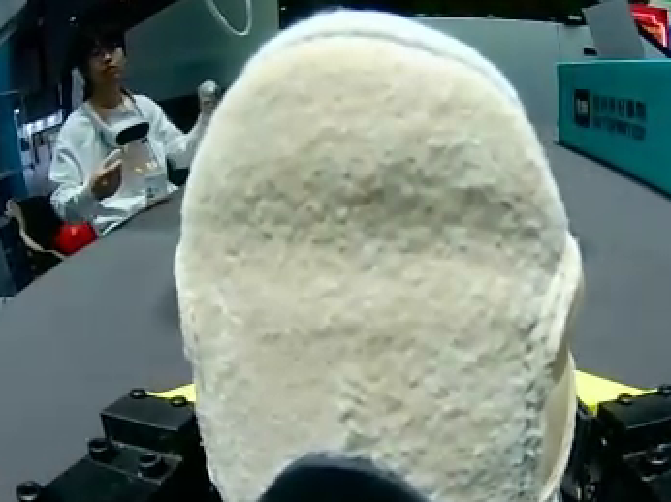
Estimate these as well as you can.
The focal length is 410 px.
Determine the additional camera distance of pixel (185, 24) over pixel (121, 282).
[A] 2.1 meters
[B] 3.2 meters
[A] 2.1 meters
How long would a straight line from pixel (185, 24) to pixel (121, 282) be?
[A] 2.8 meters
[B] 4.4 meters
[A] 2.8 meters
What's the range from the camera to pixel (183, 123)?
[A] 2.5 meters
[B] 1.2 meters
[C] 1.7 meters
[A] 2.5 meters
